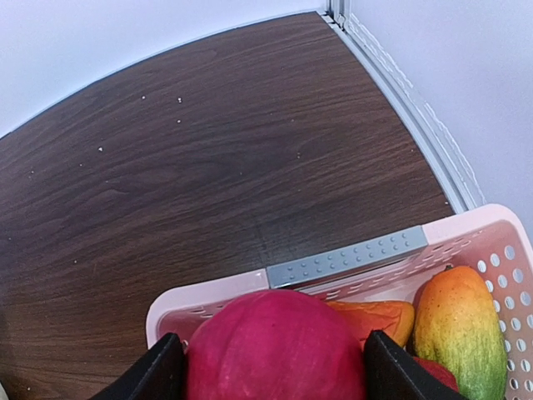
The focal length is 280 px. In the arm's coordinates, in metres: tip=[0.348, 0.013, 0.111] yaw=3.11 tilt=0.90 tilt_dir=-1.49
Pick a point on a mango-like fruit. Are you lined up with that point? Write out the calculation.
Mango-like fruit: pixel (458, 335)
Where the gripper would land if it went straight down: (275, 349)
Gap right in the picture ≈ 0.095 m
Gap up in the picture ≈ -0.007 m, after correcting for the viewing angle (in raw pixels, the point is above the landing spot)
Picture right, in the arm's axes = (cos(yaw), sin(yaw)) = (cos(3.11), sin(3.11)) = (-1.000, 0.032)
Picture up, in the arm's axes = (-sin(yaw), cos(yaw)) = (-0.032, -1.000)
Move = gap right × picture right + gap up × picture up = 0.095 × (-1.000, 0.032) + (-0.007) × (-0.032, -1.000) = (-0.095, 0.010) m
Goal = tip + move = (0.348, 0.013) + (-0.095, 0.010) = (0.253, 0.023) m
Length of the move = √((-0.095)² + 0.010²) = 0.096 m
Lined up (within 0.02 m)? 0.096 ≥ 0.02, so no
